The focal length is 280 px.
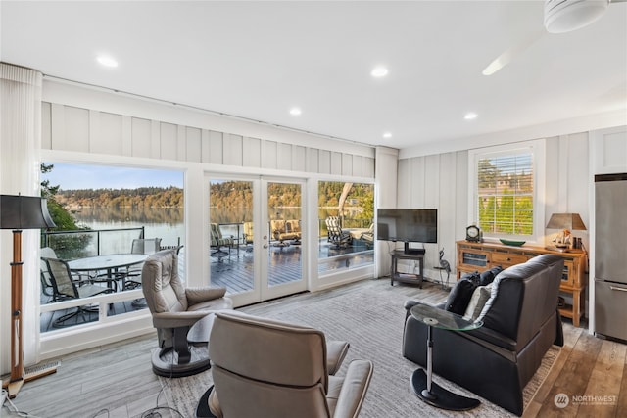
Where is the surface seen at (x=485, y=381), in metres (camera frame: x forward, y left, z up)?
(2.19, -1.34, -1.35)

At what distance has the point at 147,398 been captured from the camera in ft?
7.34

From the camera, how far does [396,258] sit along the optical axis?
5426mm

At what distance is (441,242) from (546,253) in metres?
1.79

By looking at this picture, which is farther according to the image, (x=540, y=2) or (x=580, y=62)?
(x=580, y=62)

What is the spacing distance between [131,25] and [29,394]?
9.84 feet

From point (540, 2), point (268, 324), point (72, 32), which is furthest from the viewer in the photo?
point (72, 32)

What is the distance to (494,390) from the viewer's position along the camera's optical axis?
2145 millimetres

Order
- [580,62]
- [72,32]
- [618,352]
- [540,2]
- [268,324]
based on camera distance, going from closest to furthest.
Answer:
[268,324]
[540,2]
[72,32]
[580,62]
[618,352]

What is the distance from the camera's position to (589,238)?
3.62m

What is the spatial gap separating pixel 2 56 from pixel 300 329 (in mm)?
3381

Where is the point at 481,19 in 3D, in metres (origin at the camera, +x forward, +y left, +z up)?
(1.91, -1.14, 1.29)

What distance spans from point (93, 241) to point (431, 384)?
3867mm

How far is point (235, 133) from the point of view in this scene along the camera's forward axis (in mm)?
4051

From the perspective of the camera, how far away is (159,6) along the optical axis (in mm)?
1789

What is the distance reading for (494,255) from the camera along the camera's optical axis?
14.3 feet

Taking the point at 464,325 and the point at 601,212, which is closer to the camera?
the point at 464,325

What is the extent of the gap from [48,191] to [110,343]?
1.77m

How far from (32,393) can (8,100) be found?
8.33ft

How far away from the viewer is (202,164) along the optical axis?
375 centimetres

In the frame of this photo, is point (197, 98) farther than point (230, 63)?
Yes

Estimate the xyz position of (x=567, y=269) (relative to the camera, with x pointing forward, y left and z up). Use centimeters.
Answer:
(366, -331, -79)

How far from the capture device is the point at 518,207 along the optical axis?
4.57 metres
